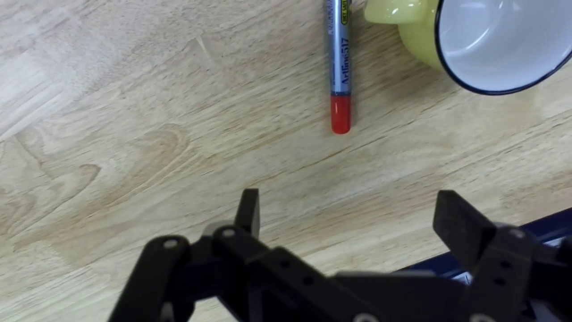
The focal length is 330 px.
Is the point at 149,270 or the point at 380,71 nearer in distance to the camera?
the point at 149,270

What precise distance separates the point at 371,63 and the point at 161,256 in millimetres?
242

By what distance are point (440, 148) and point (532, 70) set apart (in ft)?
0.414

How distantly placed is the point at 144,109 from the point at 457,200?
0.854ft

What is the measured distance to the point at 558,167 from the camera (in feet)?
1.114

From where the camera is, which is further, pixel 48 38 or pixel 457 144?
pixel 457 144

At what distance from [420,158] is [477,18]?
0.131 m

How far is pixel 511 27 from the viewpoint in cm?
24.5

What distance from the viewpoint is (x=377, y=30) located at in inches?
10.68

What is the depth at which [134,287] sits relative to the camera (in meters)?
0.089

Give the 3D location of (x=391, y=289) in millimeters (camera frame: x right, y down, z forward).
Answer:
(29, 35, 91)

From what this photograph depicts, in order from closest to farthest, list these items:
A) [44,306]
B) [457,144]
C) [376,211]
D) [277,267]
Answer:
[277,267] < [457,144] < [376,211] < [44,306]

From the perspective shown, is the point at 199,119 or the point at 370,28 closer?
the point at 370,28

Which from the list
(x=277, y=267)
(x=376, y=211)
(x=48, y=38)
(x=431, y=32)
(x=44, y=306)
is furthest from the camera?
(x=44, y=306)

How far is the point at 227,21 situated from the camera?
0.263 meters

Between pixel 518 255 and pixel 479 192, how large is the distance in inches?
11.36

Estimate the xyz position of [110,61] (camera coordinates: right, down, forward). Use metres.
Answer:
(-0.148, -0.085, 0.274)

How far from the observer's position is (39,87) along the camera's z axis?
0.281 meters

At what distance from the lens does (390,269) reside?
1.297 ft

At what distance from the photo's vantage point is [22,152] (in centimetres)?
30.8

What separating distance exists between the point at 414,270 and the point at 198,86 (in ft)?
1.057

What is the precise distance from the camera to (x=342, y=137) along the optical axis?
0.313 m

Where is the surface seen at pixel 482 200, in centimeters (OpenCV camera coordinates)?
(21.0, 4.0, 35.4)
